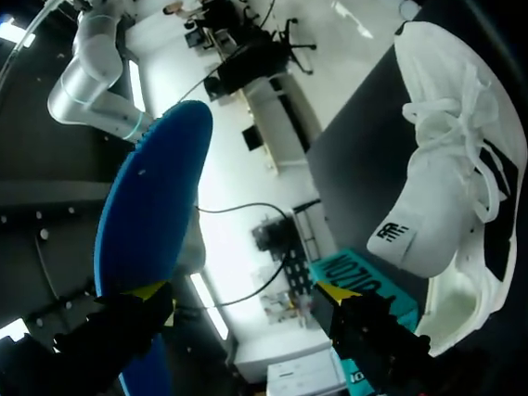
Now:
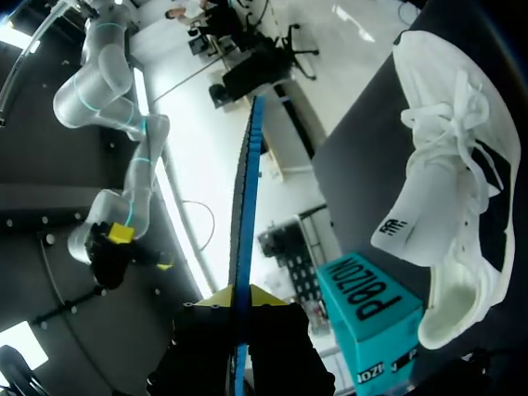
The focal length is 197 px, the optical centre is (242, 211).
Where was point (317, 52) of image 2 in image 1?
[315, 47]
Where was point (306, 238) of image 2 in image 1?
[300, 233]
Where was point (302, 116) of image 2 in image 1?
[298, 110]
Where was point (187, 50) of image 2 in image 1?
[183, 43]
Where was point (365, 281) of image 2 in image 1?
[359, 279]
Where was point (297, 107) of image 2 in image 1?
[293, 101]
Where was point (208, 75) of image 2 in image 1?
[203, 68]
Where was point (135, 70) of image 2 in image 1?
[131, 62]
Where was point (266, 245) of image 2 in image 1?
[260, 239]
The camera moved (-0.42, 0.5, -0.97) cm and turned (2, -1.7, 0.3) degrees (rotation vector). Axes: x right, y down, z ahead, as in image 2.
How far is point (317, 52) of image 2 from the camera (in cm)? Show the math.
Match in image 1: (315, 47)
Lens distortion: too large to triangulate
Depth ≈ 126.6 cm
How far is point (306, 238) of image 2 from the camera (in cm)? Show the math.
Match in image 1: (300, 233)
Lens distortion: small
Corrected for the turn = (300, 233) rotated by (-2, 1.7, -0.3) degrees = (307, 240)
Disparity in y = 240 - 238 = 2 px, too small to triangulate
Depth ≈ 263.4 cm
